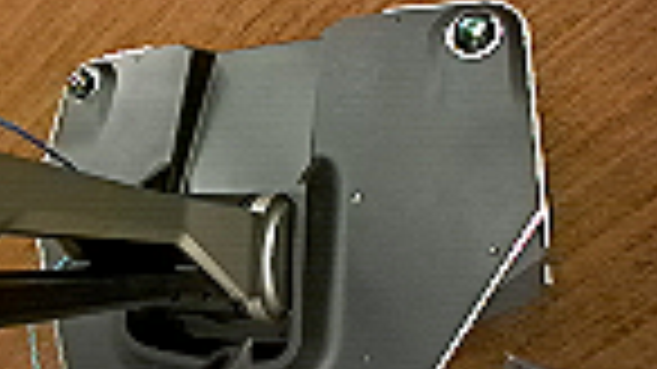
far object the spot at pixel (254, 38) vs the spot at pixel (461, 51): spot at pixel (254, 38)
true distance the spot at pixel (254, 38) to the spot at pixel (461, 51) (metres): 0.50
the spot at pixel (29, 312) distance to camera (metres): 0.21
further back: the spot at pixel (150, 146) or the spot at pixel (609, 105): spot at pixel (609, 105)
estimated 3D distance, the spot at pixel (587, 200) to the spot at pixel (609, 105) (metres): 0.15
